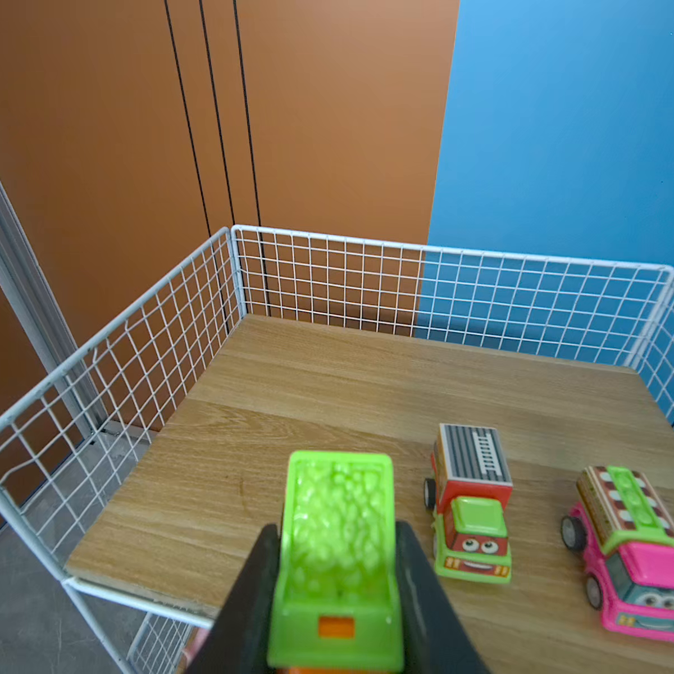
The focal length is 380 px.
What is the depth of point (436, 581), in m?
0.072
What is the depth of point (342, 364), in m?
0.261
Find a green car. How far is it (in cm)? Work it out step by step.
Location: (470, 532)
Opposite edges: (472, 496), (472, 580)
Size in pixels = 580 - 496 = 84 px
Real size ≈ 3.1 cm
Depth = focal length × real size / size in pixels = 380 × 3.1 / 84 = 14.0 cm
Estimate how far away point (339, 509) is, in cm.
8.4
